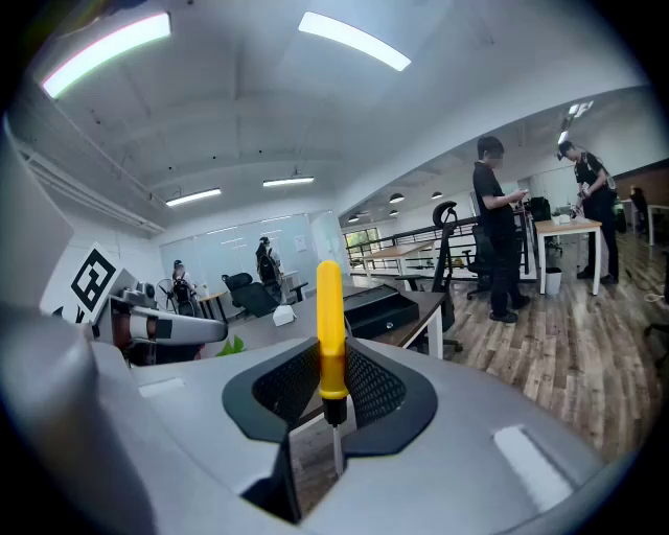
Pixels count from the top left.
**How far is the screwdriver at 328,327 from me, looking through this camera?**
roughly 0.11 m

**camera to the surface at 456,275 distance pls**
roughly 2.48 m

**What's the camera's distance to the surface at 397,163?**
roughly 2.70 m

